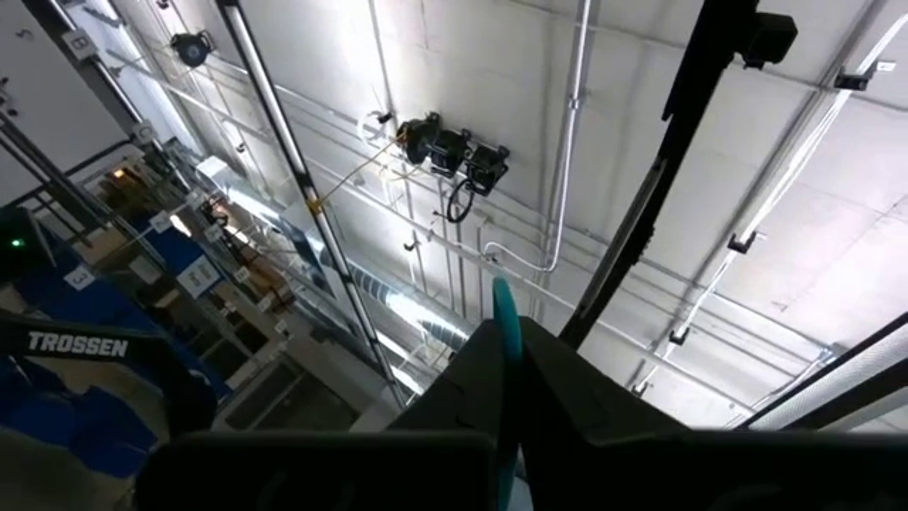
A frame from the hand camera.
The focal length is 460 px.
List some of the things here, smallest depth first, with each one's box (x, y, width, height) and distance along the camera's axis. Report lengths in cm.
metal conduit pipe: [501, 0, 407, 114]; 185.3 cm
metal conduit pipe: [482, 0, 118, 274]; 242.4 cm
white paper sign: [64, 265, 31, 26]; 247.2 cm
white paper sign: [150, 211, 22, 22]; 265.5 cm
white paper sign: [177, 256, 43, 42]; 288.9 cm
fluorescent light: [227, 187, 52, 36]; 488.6 cm

